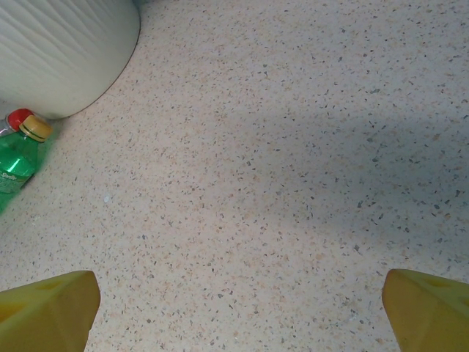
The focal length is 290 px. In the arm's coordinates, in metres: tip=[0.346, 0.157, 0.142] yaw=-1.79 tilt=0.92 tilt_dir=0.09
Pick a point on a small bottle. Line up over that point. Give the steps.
Small bottle: pixel (9, 125)
Spot straight below the gripper: (307, 293)
Gap right in the picture ≈ -0.352 m
Gap up in the picture ≈ 0.205 m
Picture right, in the arm's axes = (cos(yaw), sin(yaw)) = (cos(-1.79), sin(-1.79)) = (-0.217, -0.976)
Picture up, in the arm's axes = (-sin(yaw), cos(yaw)) = (0.976, -0.217)
Move = gap right × picture right + gap up × picture up = -0.352 × (-0.217, -0.976) + 0.205 × (0.976, -0.217) = (0.276, 0.299) m
Goal = tip + move = (0.346, 0.157) + (0.276, 0.299) = (0.622, 0.456) m
Distance to move = √(0.276² + 0.299²) = 0.407 m
Lined up to begin with (within 0.02 m)? 0.407 ≥ 0.02, so no
